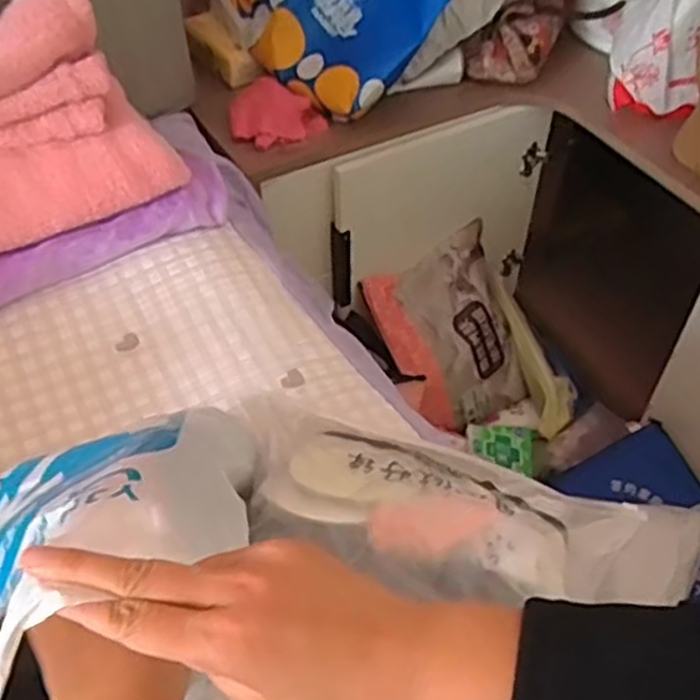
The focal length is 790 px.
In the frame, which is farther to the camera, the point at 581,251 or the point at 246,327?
the point at 581,251

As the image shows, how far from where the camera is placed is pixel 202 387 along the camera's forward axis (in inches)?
29.68

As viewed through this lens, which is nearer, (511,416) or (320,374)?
(320,374)

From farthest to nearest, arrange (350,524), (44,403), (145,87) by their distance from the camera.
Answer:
(145,87)
(44,403)
(350,524)

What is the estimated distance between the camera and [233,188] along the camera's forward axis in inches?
42.12

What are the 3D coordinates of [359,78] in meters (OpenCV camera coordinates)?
(0.015, -0.372, 1.165)

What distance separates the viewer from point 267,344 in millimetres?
789

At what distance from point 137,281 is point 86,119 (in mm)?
165

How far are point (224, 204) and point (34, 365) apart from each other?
0.283 m

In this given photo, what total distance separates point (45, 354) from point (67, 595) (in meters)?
0.522

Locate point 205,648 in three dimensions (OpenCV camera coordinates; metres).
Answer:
(-0.055, 0.114, 0.290)

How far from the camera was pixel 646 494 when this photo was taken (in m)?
1.221

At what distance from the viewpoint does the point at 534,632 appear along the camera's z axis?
11.70 inches

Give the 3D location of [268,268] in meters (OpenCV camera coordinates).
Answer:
(-0.087, -0.084, 0.876)

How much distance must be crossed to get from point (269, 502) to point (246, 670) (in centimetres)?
23.4

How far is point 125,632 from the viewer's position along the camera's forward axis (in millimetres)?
300

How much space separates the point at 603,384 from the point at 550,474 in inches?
10.40

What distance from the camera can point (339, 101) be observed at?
1184mm

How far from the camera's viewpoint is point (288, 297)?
0.850 meters

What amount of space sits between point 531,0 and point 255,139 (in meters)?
0.483

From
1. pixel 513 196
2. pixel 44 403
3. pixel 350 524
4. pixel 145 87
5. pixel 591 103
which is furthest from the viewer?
pixel 513 196

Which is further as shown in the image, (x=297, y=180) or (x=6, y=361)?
(x=297, y=180)

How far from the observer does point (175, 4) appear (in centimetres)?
112.3
